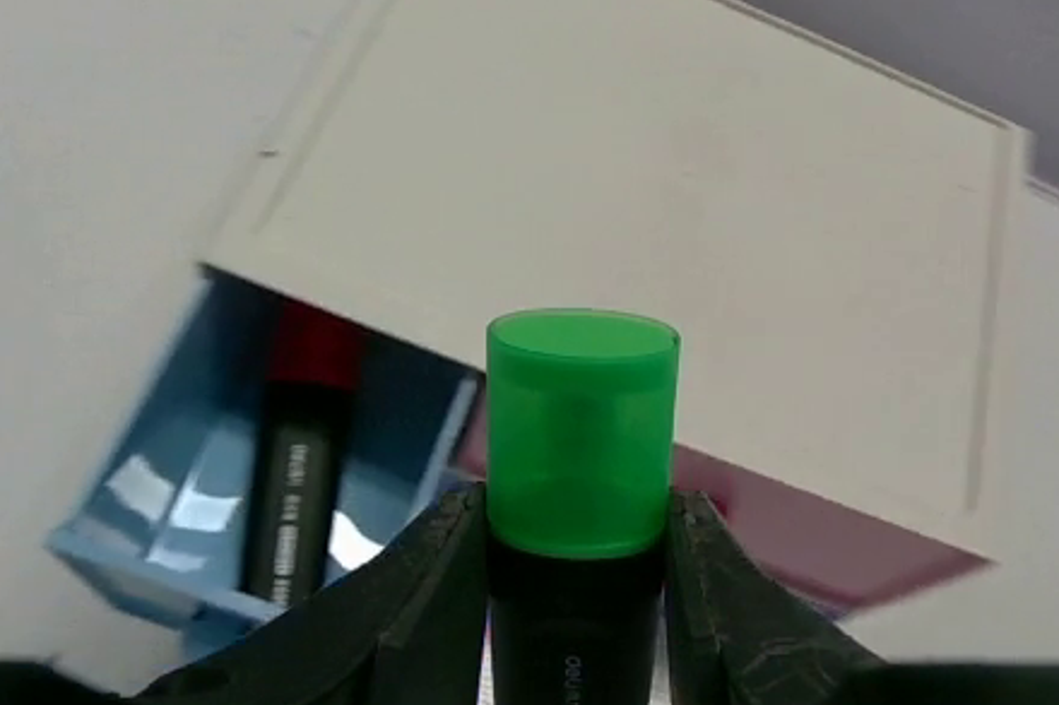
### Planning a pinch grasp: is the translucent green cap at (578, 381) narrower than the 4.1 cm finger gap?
Yes.

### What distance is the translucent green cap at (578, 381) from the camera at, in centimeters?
12.3

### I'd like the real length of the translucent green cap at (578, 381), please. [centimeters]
3.7

